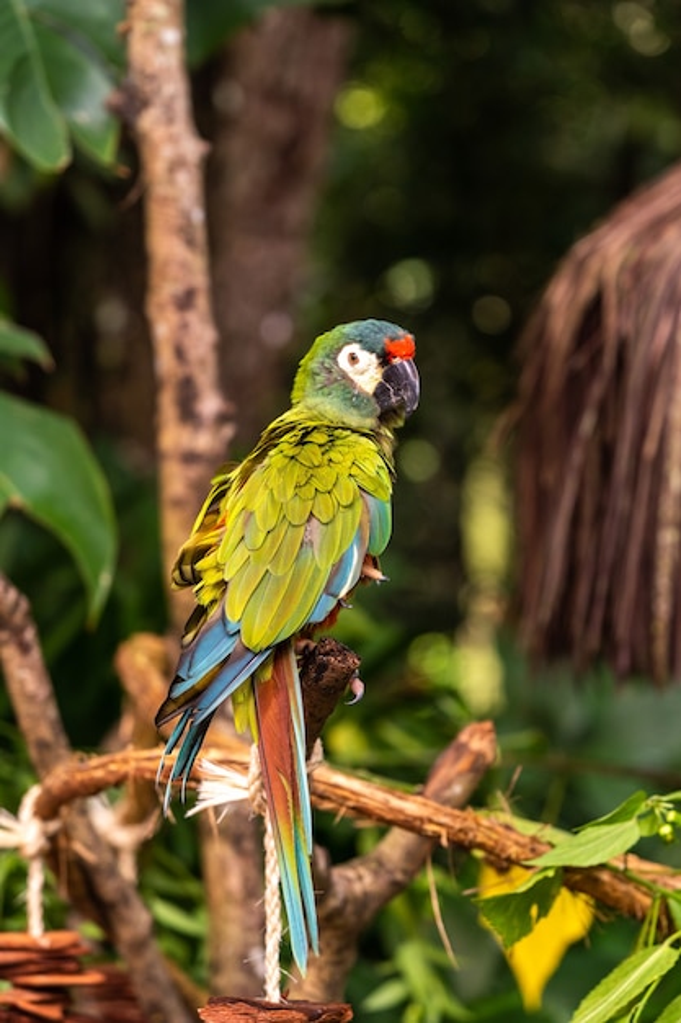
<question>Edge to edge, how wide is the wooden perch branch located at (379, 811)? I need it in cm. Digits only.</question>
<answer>2.0</answer>
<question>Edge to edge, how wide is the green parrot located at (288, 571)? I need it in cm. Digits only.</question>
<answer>10.5</answer>
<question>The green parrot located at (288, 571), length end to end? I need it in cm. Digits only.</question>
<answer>34.0</answer>
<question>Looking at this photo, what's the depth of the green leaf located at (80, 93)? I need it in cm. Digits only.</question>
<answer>171.5</answer>
